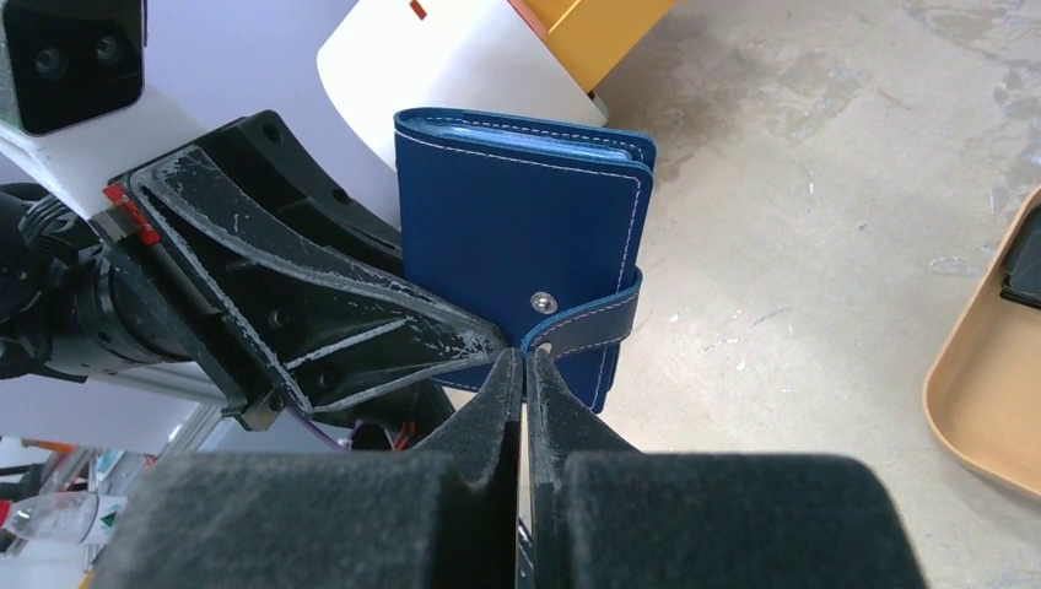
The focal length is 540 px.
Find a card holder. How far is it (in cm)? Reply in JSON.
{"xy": [526, 190], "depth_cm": 15.1}
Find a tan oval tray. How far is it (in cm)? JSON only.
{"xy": [981, 392], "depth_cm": 31.6}
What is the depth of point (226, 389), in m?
0.190
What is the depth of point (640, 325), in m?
0.478
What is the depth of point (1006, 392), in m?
0.311
